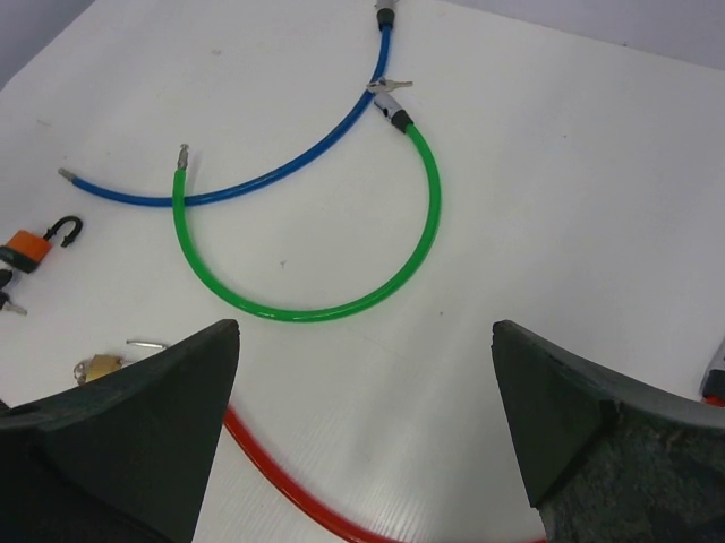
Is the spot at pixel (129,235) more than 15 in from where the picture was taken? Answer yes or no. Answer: Yes.
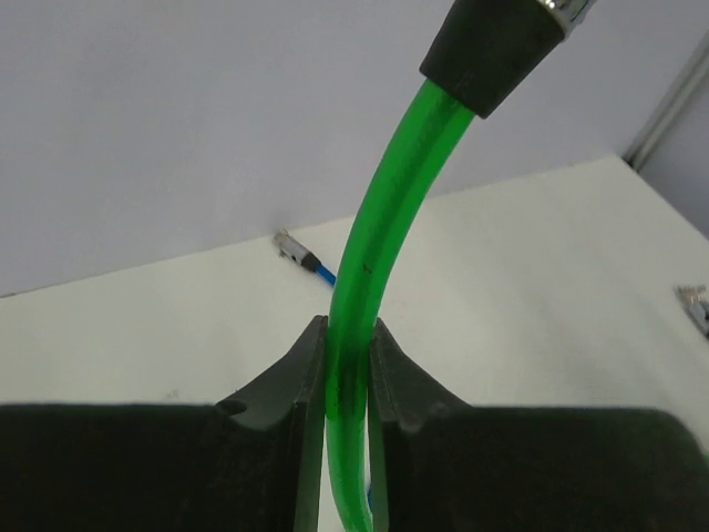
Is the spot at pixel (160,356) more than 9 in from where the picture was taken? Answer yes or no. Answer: Yes.
